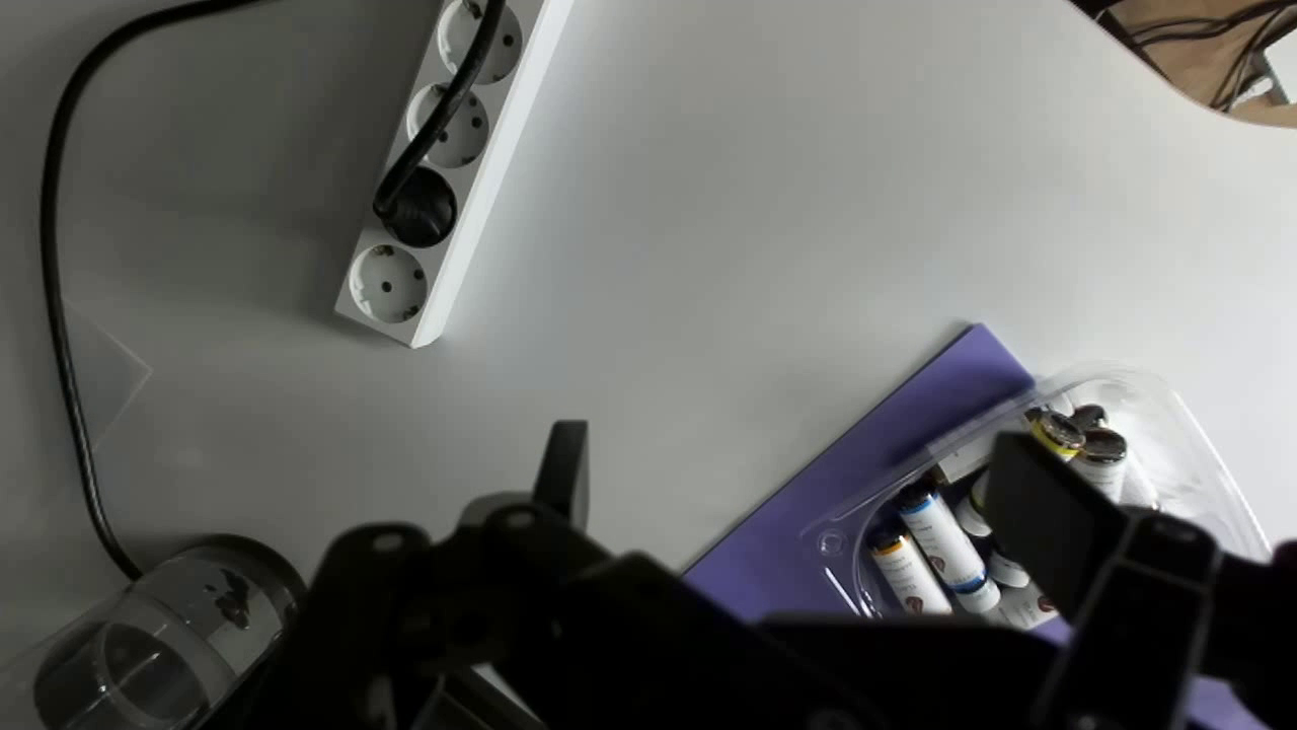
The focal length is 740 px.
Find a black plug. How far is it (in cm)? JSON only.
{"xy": [421, 207], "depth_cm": 36.2}
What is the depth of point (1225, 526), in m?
0.413
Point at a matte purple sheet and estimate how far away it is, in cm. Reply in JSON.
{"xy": [770, 568], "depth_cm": 43.4}
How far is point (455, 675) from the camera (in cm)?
45.0
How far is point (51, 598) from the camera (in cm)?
47.5
